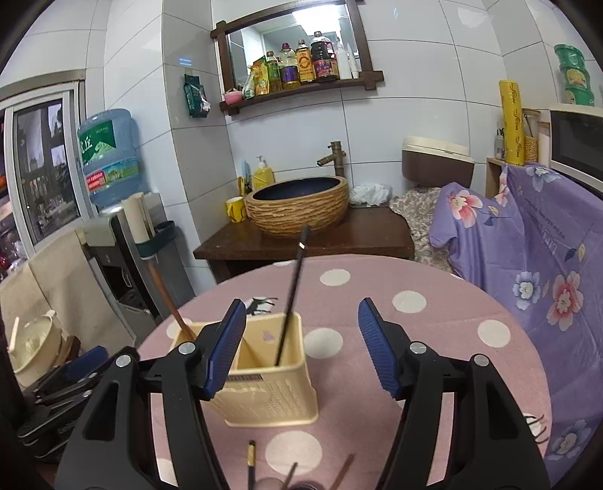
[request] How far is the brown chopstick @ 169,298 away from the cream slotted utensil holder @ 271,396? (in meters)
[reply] Estimated: 0.152 m.
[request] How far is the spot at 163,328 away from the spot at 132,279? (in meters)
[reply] Estimated: 0.428 m.
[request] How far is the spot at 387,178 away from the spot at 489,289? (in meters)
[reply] Estimated: 0.674 m.
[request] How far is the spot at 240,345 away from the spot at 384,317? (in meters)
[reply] Estimated: 0.276 m.
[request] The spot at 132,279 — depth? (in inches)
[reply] I'd say 28.0 in.
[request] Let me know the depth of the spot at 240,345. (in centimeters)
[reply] Approximately 23.3 cm.
